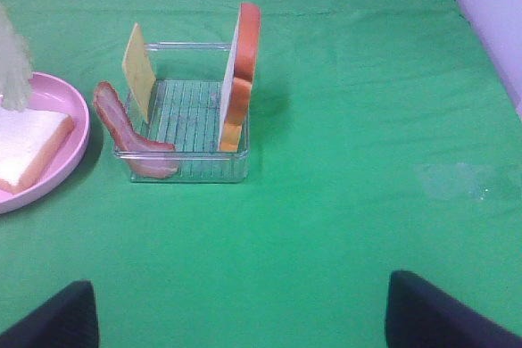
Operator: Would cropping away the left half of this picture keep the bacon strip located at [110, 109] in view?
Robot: No.
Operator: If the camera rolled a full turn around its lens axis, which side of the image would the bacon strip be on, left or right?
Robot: Left.
